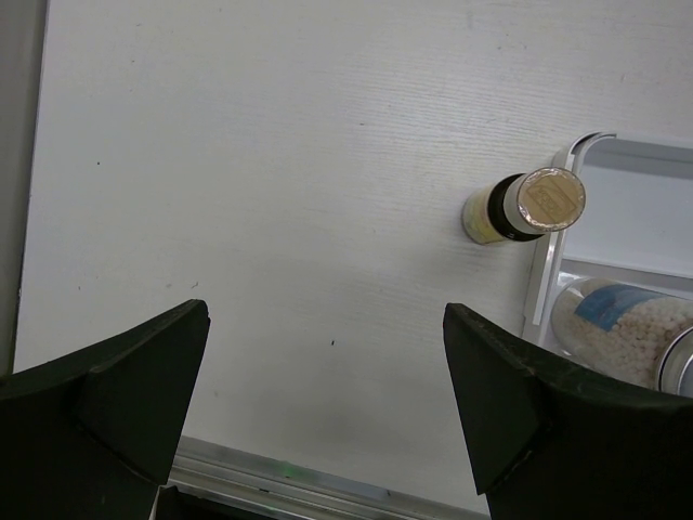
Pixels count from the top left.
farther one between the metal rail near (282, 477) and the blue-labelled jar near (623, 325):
metal rail
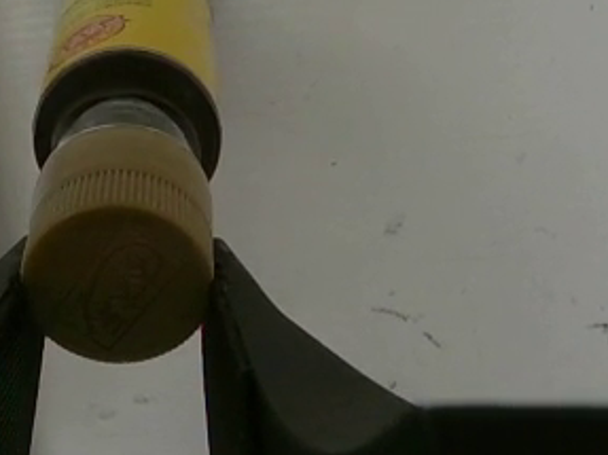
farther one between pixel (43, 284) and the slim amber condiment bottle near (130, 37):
slim amber condiment bottle near (130, 37)
